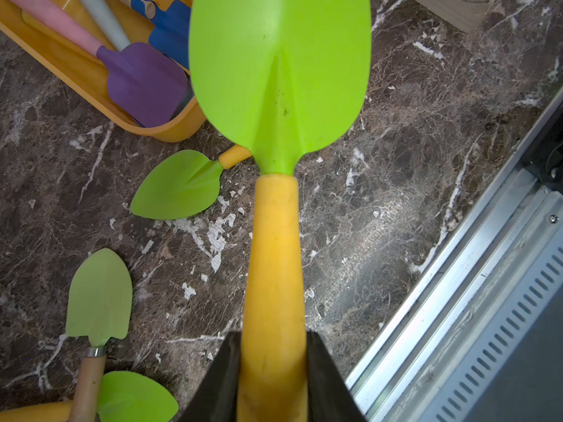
what is distance of the spot at [444, 169] to the camera
Give it in mm. Just the number.
292

What's the as-the-crow-flies distance from the spot at [208, 25] to the spot at [100, 108], in mm? Just the number.
189

The spot at [208, 25] or the spot at [3, 205], farther from camera?
spot at [3, 205]

Depth order question: does the spot at [292, 366] come after the spot at [114, 34] going away from the camera?
No

Say the depth of the spot at [338, 251]. Give it in mm. Just the number.
285

Measure the spot at [338, 251] to the spot at [292, 366], straight line. Give it in mm. Just the number.
222

